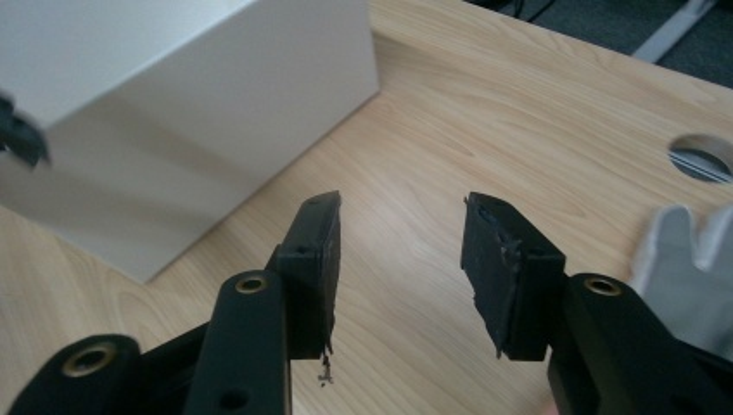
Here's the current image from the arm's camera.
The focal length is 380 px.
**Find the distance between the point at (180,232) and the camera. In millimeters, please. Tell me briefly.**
About 296 mm from the camera.

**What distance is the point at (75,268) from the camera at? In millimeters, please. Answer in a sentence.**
The point at (75,268) sits about 318 mm away.

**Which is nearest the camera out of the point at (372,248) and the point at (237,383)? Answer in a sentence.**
I'd say the point at (237,383).

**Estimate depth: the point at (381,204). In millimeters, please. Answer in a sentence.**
Its depth is about 309 mm.

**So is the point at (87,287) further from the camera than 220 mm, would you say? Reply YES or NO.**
YES

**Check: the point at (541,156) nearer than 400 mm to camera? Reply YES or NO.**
YES

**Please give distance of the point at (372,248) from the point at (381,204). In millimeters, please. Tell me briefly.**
About 40 mm apart.

